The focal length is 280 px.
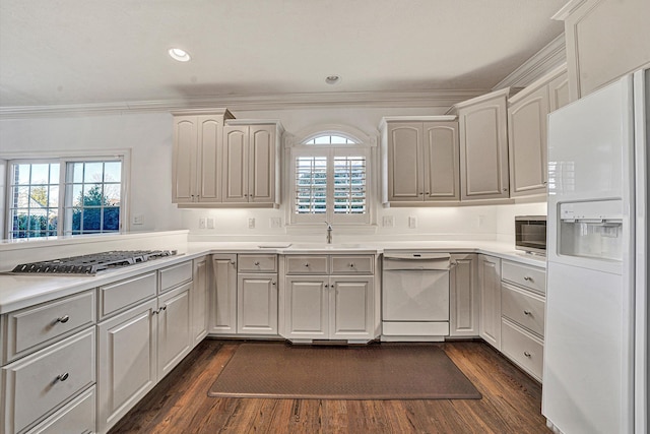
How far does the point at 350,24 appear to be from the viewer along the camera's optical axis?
2.08 m

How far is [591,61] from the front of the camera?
1.53m

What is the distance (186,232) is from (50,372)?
212 cm

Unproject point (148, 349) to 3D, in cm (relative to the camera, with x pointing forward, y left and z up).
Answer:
(173, 109, -81)

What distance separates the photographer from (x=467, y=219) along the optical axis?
319 centimetres

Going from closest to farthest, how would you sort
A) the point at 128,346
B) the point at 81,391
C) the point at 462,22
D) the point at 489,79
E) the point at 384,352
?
the point at 81,391 < the point at 128,346 < the point at 462,22 < the point at 384,352 < the point at 489,79

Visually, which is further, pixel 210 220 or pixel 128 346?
pixel 210 220

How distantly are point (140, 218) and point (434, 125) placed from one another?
11.4 feet

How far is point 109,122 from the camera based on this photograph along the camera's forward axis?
3383 millimetres

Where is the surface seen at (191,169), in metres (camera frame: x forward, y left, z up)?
(2.96, 1.41, 0.50)

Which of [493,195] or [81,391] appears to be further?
[493,195]

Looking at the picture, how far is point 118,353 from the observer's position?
1478 mm

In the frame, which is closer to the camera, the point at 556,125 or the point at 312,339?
the point at 556,125

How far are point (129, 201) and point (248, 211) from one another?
1.44m

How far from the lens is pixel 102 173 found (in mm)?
3414

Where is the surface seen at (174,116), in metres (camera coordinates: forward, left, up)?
(2.97, 1.60, 1.07)

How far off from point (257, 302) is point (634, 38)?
292 centimetres

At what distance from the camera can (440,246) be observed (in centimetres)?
270

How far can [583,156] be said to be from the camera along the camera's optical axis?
1254mm

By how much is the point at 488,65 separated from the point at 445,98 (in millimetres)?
563

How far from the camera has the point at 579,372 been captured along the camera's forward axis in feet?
4.16

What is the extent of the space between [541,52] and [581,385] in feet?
8.40

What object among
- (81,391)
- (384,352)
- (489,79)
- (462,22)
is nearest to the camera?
(81,391)
